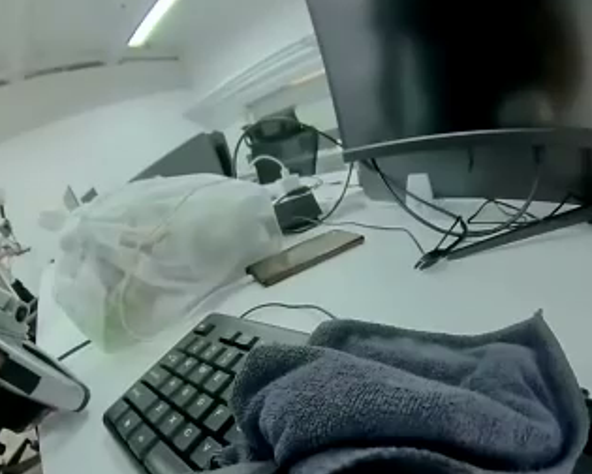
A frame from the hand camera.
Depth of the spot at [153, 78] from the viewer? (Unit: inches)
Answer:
roughly 168.9in
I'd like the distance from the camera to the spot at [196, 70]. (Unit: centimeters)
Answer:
roughly 440.2cm
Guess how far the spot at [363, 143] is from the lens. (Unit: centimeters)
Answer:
roughly 36.1cm
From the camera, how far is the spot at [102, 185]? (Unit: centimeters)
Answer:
roughly 368.4cm
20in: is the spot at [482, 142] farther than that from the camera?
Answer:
nope
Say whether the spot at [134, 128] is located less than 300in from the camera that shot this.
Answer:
yep
